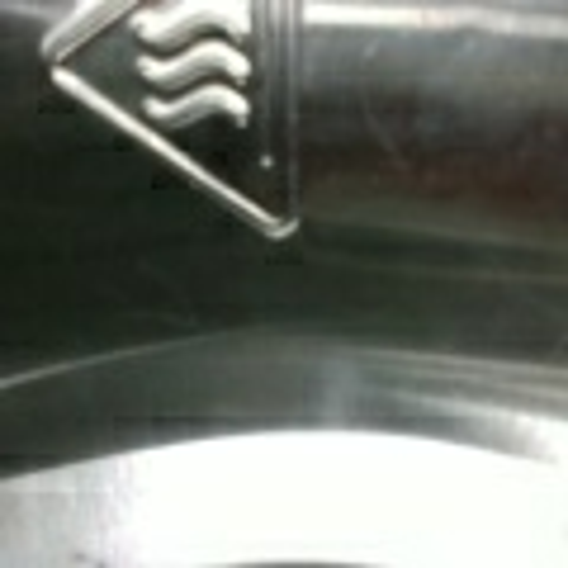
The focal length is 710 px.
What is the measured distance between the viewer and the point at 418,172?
7.9 centimetres

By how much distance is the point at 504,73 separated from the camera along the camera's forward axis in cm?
7.2

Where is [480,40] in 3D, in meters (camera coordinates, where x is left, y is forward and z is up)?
(-0.017, 0.072, 0.027)

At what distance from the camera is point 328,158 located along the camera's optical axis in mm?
81

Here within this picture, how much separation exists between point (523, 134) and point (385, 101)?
1.4cm

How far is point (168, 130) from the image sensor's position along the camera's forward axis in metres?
0.059

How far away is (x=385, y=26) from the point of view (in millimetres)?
74

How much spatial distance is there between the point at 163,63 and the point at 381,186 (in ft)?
0.104

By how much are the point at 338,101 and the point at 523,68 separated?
0.019 meters

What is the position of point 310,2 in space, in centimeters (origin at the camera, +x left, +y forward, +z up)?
(0.0, 7.5, 3.1)

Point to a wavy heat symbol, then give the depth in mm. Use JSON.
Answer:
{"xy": [177, 73], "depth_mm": 57}

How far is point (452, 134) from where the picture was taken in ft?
0.248

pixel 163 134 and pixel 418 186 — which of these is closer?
pixel 163 134

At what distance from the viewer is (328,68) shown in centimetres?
7.6

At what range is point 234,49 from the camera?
55mm
